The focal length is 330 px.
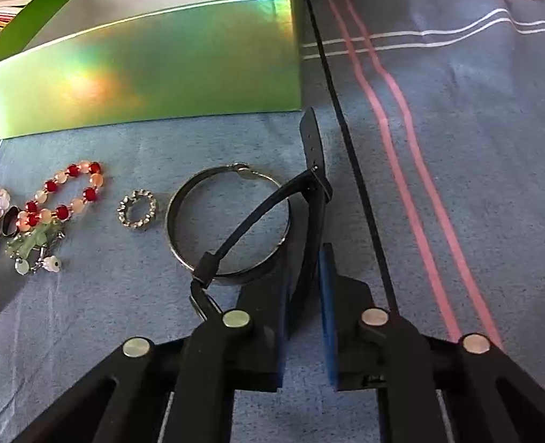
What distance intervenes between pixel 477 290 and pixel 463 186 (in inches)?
2.09

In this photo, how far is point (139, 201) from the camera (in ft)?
0.54

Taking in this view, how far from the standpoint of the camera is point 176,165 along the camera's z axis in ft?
0.57

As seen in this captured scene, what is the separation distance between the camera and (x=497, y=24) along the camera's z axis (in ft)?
0.59

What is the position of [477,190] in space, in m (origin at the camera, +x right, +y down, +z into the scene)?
(0.100, -0.012, 0.139)

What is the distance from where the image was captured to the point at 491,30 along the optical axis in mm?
181

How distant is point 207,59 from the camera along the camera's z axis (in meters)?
0.15

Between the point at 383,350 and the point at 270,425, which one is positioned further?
the point at 270,425

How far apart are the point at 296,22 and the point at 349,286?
114mm

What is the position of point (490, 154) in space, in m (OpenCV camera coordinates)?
(0.116, -0.033, 0.146)

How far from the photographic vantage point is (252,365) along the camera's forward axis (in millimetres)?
71

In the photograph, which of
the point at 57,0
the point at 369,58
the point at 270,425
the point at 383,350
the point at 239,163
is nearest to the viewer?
the point at 383,350

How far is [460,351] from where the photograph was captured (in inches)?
2.52

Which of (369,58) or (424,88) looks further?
(369,58)

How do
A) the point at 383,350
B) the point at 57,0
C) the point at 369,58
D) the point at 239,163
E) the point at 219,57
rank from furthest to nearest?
1. the point at 57,0
2. the point at 369,58
3. the point at 239,163
4. the point at 219,57
5. the point at 383,350

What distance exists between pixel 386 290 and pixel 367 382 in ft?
0.21

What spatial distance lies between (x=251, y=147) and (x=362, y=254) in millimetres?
81

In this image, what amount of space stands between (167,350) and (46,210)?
0.425 ft

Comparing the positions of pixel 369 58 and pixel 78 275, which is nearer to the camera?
pixel 78 275

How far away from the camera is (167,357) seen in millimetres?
73

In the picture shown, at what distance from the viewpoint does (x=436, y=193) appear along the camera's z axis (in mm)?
142

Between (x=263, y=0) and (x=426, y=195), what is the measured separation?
11.5 centimetres

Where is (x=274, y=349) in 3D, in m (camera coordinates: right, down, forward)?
(0.000, 0.031, 0.076)
